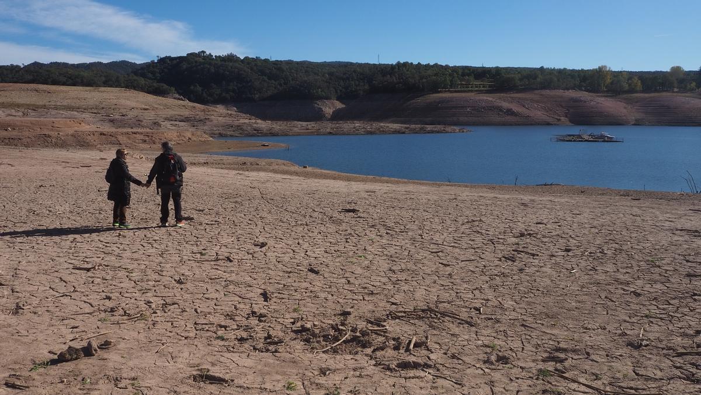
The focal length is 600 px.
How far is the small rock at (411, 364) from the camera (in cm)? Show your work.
Endpoints: (395, 364), (432, 364)
True span ≈ 29.4 cm
Span in pixels = 432 − 395 = 37 px
Depth = focal length × true span ÷ span in pixels = 600 × 29.4 ÷ 37 = 476.8 cm
